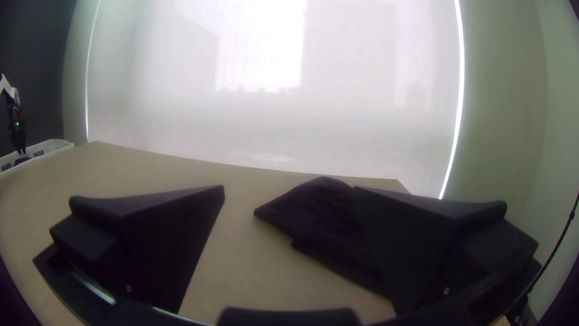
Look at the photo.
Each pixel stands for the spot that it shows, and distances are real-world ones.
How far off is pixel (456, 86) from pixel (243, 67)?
Estimated: 31 inches.
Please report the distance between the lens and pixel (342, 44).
23 inches, roughly.
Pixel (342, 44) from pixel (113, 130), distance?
Best guess: 43 inches.
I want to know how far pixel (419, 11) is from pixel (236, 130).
Roughly 31 inches in a straight line.
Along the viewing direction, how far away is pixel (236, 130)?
27 inches or so.
